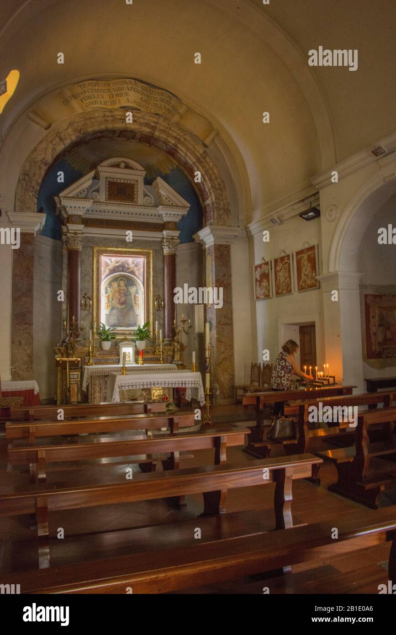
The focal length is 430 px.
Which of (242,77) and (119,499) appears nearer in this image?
(119,499)

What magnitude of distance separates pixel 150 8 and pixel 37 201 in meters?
5.29

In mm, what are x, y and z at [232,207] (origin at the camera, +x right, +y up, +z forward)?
(945, 2991, 11719)

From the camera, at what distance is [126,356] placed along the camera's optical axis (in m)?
10.8

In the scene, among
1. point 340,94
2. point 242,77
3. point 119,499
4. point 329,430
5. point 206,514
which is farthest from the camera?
point 242,77

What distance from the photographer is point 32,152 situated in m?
10.1

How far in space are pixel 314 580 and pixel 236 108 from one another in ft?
33.4

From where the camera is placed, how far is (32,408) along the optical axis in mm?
5203

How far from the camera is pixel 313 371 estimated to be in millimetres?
9453

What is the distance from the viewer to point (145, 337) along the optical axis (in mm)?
11953

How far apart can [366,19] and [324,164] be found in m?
2.38

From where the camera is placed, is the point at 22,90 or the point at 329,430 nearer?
the point at 329,430

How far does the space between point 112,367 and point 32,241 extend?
3.40 metres

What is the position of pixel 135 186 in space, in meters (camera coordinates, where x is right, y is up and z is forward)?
(-1.79, 3.79, 12.42)

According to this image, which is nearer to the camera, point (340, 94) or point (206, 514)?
point (206, 514)

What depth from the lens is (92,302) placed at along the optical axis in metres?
11.9

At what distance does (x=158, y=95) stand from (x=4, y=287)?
601 centimetres

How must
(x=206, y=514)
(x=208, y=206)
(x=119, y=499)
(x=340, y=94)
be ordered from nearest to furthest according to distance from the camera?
(x=119, y=499) < (x=206, y=514) < (x=340, y=94) < (x=208, y=206)

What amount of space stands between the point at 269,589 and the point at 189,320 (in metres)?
10.7

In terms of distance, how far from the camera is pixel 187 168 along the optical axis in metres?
12.3

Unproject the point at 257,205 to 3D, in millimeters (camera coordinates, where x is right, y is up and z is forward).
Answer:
(1542, 2901, 11180)

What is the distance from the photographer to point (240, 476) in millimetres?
2709

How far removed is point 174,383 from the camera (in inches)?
343
